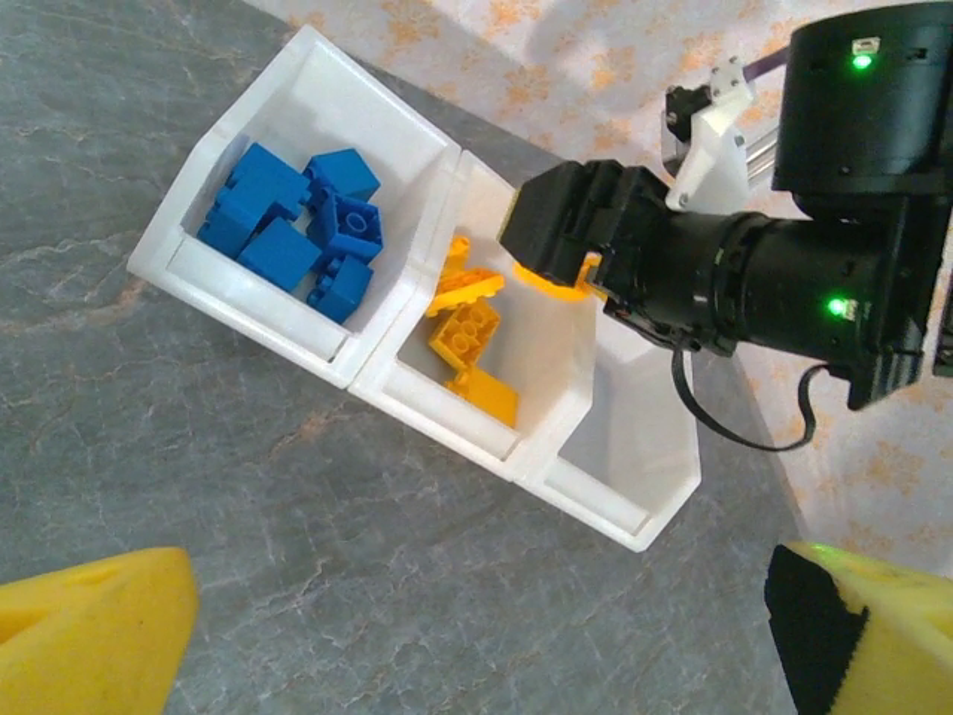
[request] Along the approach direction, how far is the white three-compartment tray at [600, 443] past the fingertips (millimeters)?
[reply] 328 mm from the fingertips.
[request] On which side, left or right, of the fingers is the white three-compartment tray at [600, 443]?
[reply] Easy: right.
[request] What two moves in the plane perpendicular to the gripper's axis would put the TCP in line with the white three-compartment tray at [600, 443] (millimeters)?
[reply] The gripper should go 100 mm to the right and 195 mm down.
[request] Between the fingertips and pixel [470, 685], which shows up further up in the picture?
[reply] In the picture, the fingertips appear further up.
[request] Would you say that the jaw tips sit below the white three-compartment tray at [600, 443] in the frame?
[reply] Yes.
